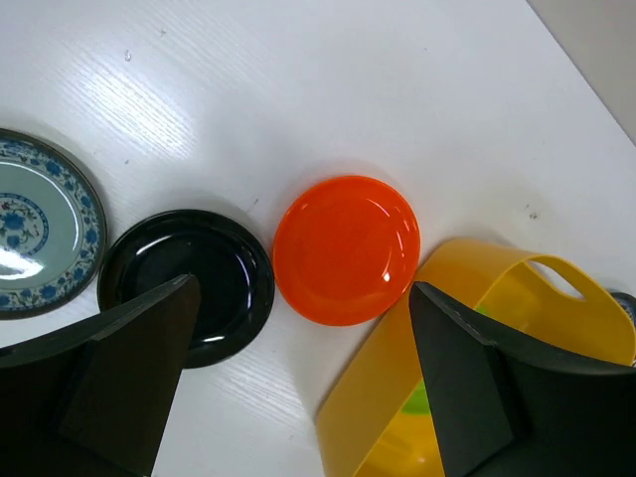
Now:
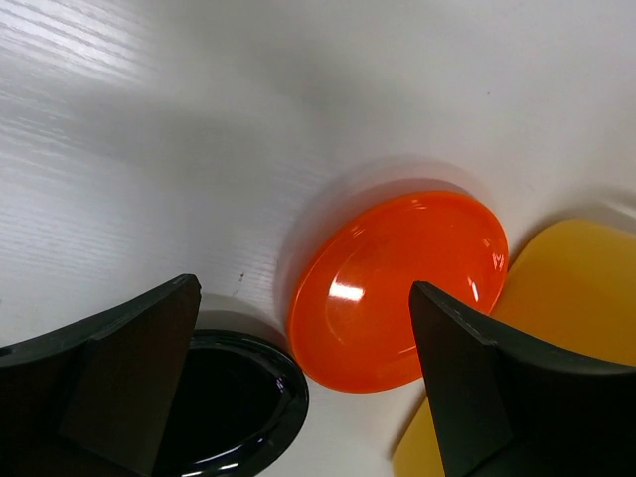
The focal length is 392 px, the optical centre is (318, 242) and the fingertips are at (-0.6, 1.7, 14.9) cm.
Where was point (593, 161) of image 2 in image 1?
[482, 208]
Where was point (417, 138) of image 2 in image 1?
[371, 152]
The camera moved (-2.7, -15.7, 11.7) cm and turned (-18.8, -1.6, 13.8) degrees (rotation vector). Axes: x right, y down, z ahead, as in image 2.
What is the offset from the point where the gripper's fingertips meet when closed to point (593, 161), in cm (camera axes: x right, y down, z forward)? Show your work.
Same point in image 1: (482, 208)
Lens distortion: small
With the camera's turn undone = (482, 208) rotated by (18.8, 1.6, -13.8) degrees = (482, 23)
Parallax in y = 23 − 161 = -138 px
Pixels from centre = 23 − 242 = -219 px
Depth = (focal length × move down − pixels from centre × move ahead) ÷ parallax = (392 × (-15.7) − (-219) × 11.7) ÷ (-138) = (-6154.4 − (-2562.3)) ÷ (-138) = -3592.1 ÷ (-138) = 26.0 cm
Right of the camera ≈ 18.6 cm
Down from the camera ≈ -5.4 cm
Offset = (right, down, depth) − fingertips = (18.6, -5.4, 26.0) − (-0.6, 1.7, 14.9) = (19.2, -7.1, 11.1) cm
Between the fingers? no
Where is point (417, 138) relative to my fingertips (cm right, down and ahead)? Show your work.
Same point in image 1: (371, 152)
Lens distortion: small
With the camera's turn undone = (371, 152) rotated by (18.8, 1.6, -13.8) degrees = (347, -14)
Parallax in y = -14 − 138 = -152 px
Pixels from centre = -14 − 242 = -256 px
Depth = (focal length × move down − pixels from centre × move ahead) ÷ parallax = (392 × (-15.7) − (-256) × 11.7) ÷ (-152) = (-6154.4 − (-2995.2)) ÷ (-152) = -3159.2 ÷ (-152) = 20.8 cm
Right of the camera = (x − centre x) × depth ÷ focal length = (417 − 318) × 20.8 ÷ 392 = 5.3 cm
Down from the camera = (y − centre y) × depth ÷ focal length = (138 − 242) × 20.8 ÷ 392 = -5.5 cm
Offset = (right, down, depth) − fingertips = (5.3, -5.5, 20.8) − (-0.6, 1.7, 14.9) = (5.9, -7.2, 5.9) cm
Between the fingers? no
